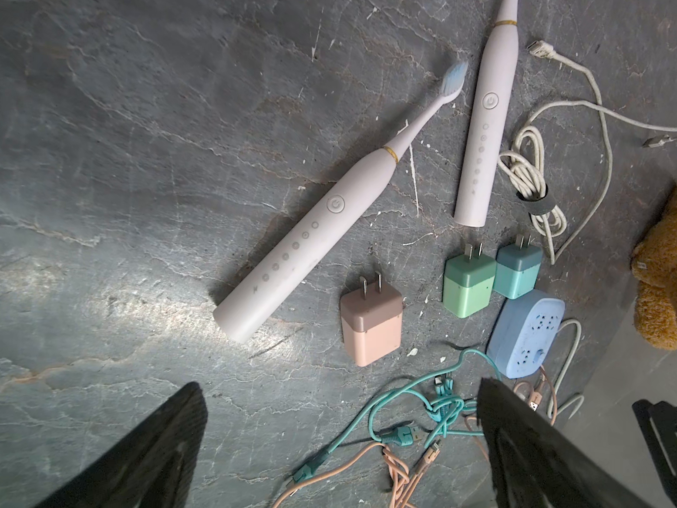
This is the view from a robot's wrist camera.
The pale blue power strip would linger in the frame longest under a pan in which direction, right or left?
right

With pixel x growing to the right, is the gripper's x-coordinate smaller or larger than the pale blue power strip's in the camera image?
smaller

